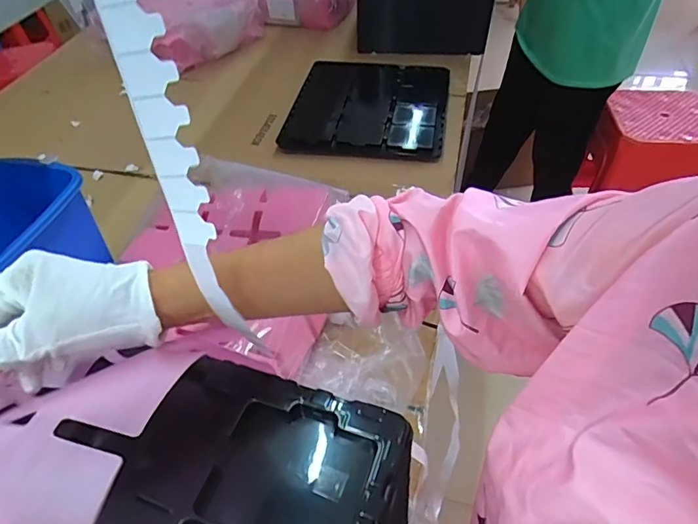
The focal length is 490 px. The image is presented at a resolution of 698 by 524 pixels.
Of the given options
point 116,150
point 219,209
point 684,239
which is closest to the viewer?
point 684,239

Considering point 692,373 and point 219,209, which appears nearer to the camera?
point 692,373

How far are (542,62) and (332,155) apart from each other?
0.884m

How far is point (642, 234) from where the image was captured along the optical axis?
22.3 cm

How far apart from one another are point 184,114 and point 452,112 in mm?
936

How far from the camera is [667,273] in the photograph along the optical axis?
8.07 inches

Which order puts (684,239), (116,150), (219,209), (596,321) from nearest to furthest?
(684,239) → (596,321) → (219,209) → (116,150)

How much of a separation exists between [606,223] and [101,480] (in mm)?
267

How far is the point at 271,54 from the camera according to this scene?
136.7 centimetres

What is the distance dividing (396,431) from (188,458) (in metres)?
0.183

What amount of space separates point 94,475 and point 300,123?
3.030ft

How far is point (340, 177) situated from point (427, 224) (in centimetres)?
74.6

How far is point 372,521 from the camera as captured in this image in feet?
0.955

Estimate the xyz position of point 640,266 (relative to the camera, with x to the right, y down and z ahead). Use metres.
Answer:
(0.125, 0.002, 0.211)

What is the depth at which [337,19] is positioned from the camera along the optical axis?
4.413 ft

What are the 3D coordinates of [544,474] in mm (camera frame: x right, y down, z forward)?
(96, 105, 242)

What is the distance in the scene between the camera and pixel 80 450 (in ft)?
0.736

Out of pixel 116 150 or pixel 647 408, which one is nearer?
pixel 647 408

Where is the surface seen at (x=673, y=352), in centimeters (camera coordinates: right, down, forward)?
(13.9, 3.9, 21.1)

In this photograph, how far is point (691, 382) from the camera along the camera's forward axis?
204 millimetres

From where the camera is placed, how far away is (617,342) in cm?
22.6

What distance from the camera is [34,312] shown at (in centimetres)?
26.7
